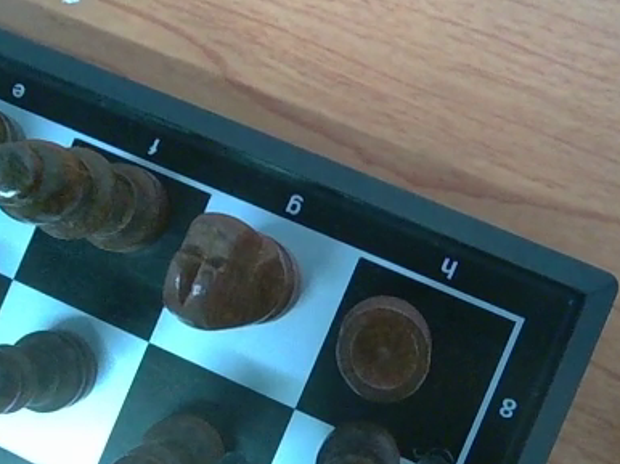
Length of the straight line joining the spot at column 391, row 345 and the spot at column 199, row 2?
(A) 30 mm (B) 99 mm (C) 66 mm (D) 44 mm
(B) 99 mm
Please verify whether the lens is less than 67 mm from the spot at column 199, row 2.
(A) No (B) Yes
(A) No
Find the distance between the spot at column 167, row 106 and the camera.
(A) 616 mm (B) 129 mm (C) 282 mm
(B) 129 mm
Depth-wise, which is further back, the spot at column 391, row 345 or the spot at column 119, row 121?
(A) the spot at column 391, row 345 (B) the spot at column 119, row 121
(B) the spot at column 119, row 121
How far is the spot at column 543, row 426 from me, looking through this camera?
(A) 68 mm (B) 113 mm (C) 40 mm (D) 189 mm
(B) 113 mm
